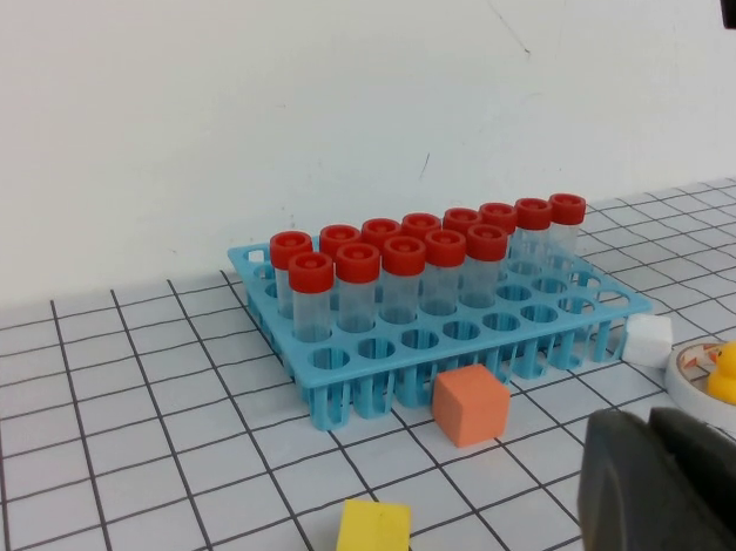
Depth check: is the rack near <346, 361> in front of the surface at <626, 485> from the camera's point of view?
No
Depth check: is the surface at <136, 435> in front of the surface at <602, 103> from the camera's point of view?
Yes
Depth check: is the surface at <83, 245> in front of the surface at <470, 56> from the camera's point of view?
Yes
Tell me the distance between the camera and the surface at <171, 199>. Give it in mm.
590 mm
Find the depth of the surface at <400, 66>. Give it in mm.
638 mm
